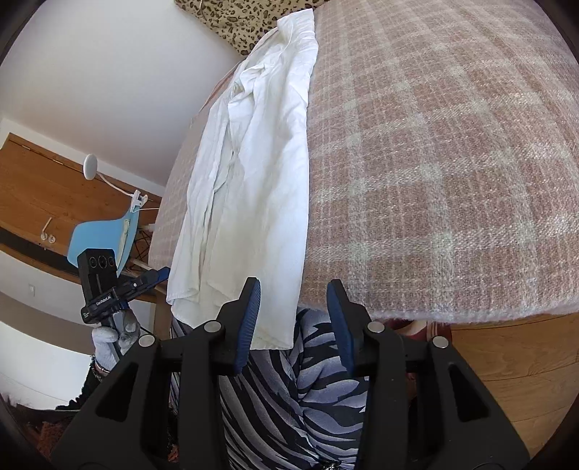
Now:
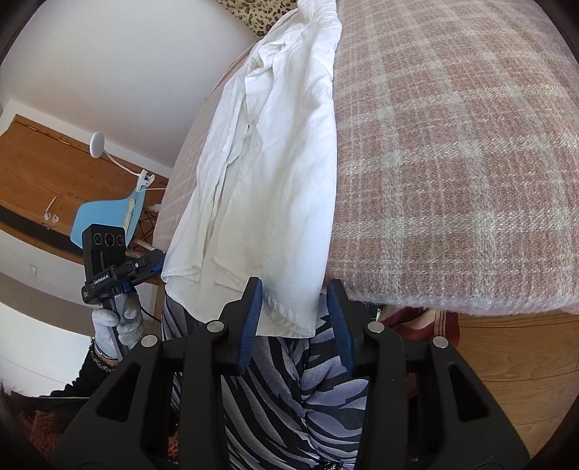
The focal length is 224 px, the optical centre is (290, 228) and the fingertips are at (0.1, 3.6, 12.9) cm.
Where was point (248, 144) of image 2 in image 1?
[232, 171]
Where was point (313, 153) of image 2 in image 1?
[287, 185]
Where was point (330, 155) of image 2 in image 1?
[302, 185]
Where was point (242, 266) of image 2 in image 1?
[232, 289]
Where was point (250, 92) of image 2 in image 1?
[233, 118]
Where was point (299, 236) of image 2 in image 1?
[276, 262]
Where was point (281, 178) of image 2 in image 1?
[261, 207]
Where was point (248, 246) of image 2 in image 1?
[236, 270]
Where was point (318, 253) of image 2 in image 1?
[293, 276]
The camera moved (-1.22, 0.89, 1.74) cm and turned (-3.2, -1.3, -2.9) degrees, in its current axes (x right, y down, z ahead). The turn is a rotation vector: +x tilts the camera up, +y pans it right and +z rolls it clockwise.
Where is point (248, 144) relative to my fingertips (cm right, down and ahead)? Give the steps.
In image 1: (232, 171)
Lens distortion: too large to triangulate
Depth by eye ≈ 23.7 cm
Right of the camera ≈ -4.7 cm
Down from the camera ≈ -9.5 cm
From the fingertips = (right, down, depth) - fingertips = (-4.7, -9.5, 23.7) - (0.1, 3.6, 12.9) = (-4.8, -13.1, 10.8) cm
Would closing now pinch that exact spot? no
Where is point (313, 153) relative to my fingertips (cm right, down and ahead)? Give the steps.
In image 1: (287, 185)
Lens distortion: too large to triangulate
Depth by eye ≈ 14.2 cm
Right of the camera ≈ 1.6 cm
Down from the camera ≈ -5.0 cm
From the fingertips = (right, down, depth) - fingertips = (1.6, -5.0, 14.2) - (0.1, 3.6, 12.9) = (1.5, -8.6, 1.3) cm
Would closing now pinch that exact spot? no
